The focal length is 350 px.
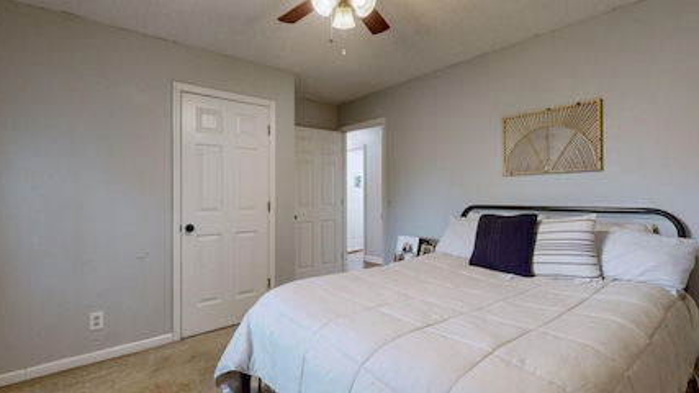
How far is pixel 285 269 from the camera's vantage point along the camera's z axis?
3597 millimetres

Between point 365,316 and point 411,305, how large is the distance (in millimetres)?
252

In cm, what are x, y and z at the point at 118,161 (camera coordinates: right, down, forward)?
(-174, -27, 267)

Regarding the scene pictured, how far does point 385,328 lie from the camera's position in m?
1.29

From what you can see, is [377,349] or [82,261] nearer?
[377,349]

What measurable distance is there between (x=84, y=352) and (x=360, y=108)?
3584 millimetres

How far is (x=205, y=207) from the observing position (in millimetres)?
3076

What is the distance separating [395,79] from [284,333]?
10.0 ft

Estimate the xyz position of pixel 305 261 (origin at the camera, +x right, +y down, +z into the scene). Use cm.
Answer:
(-53, 79, 431)

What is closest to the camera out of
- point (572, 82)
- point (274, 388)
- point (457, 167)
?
point (274, 388)

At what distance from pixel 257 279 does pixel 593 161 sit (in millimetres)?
2976

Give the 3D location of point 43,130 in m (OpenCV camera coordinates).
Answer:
(-2.05, -0.45, 2.39)

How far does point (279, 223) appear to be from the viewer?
3523 mm

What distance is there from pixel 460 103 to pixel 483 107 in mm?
258

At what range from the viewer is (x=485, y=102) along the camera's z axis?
10.1ft

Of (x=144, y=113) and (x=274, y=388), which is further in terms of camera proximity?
(x=144, y=113)

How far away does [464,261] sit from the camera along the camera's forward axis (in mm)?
2509

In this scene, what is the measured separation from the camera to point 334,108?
191 inches

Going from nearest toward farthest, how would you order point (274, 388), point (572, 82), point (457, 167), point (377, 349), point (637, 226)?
point (377, 349)
point (274, 388)
point (637, 226)
point (572, 82)
point (457, 167)

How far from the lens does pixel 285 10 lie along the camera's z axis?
7.91 feet

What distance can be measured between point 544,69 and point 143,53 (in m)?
3.15

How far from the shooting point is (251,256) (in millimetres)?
3344

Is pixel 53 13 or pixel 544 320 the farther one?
pixel 53 13
